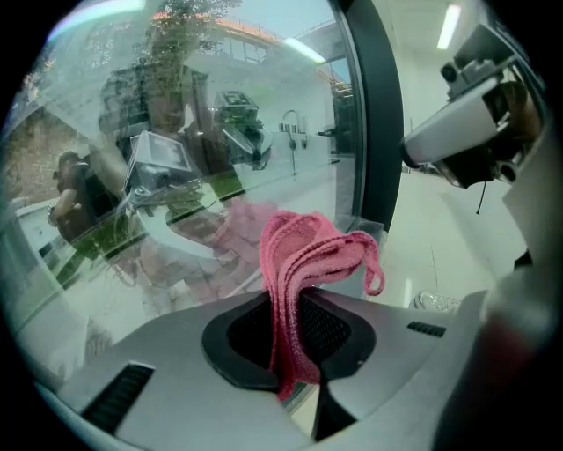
farther from viewpoint pixel (368, 136) vs pixel (339, 299) - pixel (368, 136)
pixel (298, 288) depth - 8.5 centimeters
pixel (348, 181) depth from viewpoint - 36.0 centimeters
depth of pixel (365, 214) - 36.6 centimeters
